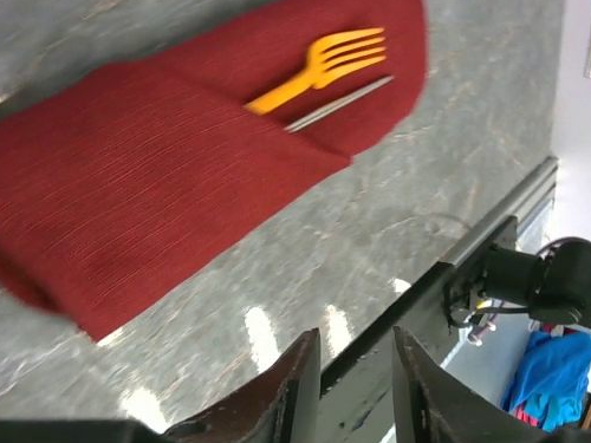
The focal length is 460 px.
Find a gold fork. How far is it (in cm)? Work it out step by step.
Location: (336, 56)
Endpoints: (307, 52), (323, 86)
Span in the image = √((323 − 307)² + (86 − 52)²) = 38 px
True span ≈ 1.8 cm
Depth = focal length × true span / span in the image = 460 × 1.8 / 38 = 21.8 cm
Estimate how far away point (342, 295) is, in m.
0.349
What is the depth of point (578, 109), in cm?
69.3
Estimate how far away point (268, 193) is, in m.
0.226
